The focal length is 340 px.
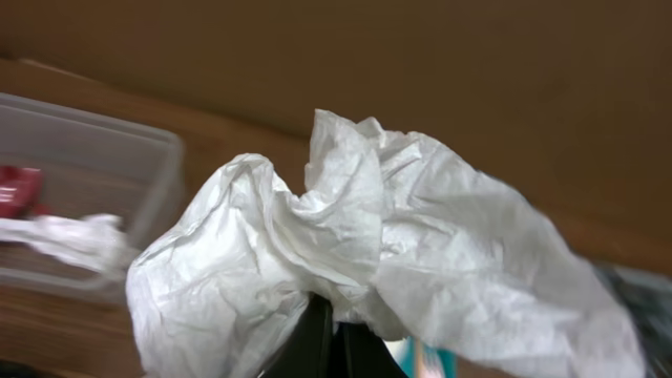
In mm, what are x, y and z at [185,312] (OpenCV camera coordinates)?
(-42, 34, 93)

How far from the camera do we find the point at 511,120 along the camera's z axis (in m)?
0.45

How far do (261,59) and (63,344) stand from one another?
1.247 ft

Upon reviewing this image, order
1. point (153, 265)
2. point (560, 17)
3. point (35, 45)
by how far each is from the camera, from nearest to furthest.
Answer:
1. point (153, 265)
2. point (560, 17)
3. point (35, 45)

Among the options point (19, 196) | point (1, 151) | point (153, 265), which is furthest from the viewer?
point (1, 151)

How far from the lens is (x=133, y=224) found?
411 millimetres

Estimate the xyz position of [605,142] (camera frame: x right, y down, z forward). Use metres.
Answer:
(0.358, -0.064, 0.451)

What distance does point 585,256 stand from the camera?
1.676 ft

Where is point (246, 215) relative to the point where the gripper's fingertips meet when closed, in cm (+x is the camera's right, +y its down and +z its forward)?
(-2.6, -2.6, 0.5)

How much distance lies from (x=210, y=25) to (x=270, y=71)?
0.09 meters

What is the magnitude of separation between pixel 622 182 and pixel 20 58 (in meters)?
0.93

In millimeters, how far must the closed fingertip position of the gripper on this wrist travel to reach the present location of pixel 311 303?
12

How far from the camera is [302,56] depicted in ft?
1.39

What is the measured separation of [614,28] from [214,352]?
1.466ft

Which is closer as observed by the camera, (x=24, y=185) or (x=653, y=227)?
(x=24, y=185)

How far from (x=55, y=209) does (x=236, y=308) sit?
440mm

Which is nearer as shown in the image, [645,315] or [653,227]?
[645,315]

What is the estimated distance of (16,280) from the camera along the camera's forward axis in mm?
354

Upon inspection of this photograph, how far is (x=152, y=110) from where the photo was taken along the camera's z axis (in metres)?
0.52

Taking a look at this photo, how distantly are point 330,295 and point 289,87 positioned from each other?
1.384ft

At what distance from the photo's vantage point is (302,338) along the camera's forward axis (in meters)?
0.07

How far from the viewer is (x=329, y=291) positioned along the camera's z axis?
0.271ft

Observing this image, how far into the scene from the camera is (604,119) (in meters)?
0.42

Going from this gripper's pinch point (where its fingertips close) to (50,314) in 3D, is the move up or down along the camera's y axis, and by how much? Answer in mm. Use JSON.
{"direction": "down", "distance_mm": 94}

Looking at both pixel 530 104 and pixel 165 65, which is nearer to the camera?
pixel 530 104

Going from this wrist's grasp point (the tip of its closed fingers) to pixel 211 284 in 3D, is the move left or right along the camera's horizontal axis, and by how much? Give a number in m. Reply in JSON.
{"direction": "left", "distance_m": 0.034}

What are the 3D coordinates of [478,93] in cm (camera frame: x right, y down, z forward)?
(17.5, -12.0, 42.4)
